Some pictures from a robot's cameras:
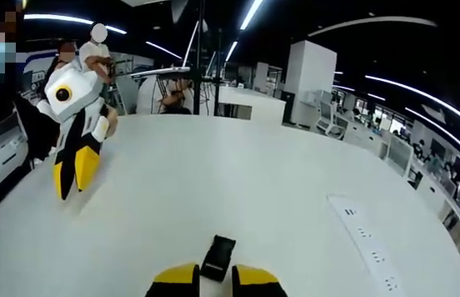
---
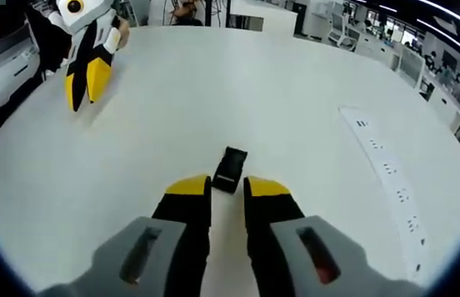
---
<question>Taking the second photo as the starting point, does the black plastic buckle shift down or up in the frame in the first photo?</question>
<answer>Down.</answer>
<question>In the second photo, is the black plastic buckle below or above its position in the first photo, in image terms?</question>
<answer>Above.</answer>
